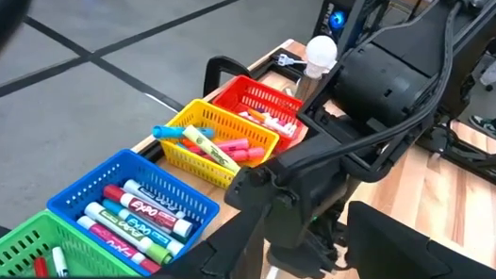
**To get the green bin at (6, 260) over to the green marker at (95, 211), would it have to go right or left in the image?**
right

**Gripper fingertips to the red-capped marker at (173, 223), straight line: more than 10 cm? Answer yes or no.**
yes

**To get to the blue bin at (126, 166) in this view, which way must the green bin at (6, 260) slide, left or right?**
right

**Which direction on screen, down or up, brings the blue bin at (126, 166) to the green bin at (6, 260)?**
down

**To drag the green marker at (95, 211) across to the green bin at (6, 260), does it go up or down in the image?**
down

